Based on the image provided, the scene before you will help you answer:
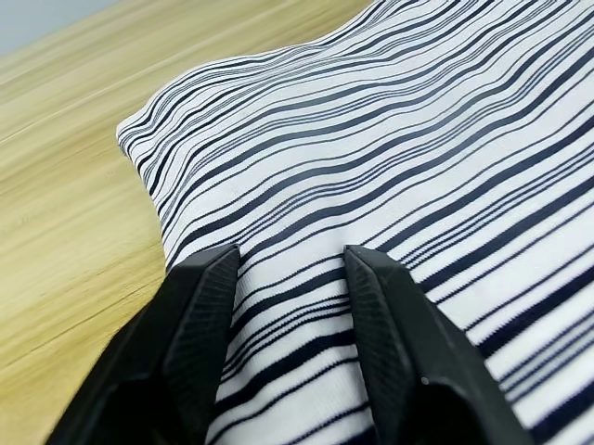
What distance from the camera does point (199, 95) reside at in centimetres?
15.7

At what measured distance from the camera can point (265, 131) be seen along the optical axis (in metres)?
0.132

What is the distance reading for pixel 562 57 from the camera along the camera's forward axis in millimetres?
127

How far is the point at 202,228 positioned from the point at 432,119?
113mm

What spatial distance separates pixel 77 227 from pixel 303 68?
152mm

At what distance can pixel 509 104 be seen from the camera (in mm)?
123

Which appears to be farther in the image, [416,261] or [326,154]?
[326,154]

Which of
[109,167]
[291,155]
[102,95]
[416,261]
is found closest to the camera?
[416,261]

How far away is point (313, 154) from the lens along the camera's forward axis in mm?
123

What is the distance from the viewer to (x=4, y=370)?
0.356ft

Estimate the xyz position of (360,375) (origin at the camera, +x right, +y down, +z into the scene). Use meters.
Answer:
(0.017, 0.038, 0.077)

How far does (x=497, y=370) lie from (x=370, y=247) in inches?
1.90

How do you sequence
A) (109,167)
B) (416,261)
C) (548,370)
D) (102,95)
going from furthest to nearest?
(102,95)
(109,167)
(416,261)
(548,370)

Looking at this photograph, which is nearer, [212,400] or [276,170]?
[212,400]

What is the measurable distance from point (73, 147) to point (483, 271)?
0.265 meters

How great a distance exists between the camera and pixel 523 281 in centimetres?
8.1

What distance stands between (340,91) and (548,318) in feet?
0.420

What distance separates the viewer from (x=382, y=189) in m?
0.112

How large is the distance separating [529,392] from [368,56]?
173mm

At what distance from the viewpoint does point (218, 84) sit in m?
0.160

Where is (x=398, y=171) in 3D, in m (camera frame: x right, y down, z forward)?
(0.041, -0.027, 0.115)

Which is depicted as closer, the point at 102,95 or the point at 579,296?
the point at 579,296

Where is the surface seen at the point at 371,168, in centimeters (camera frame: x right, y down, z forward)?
(3.1, -2.9, 11.8)
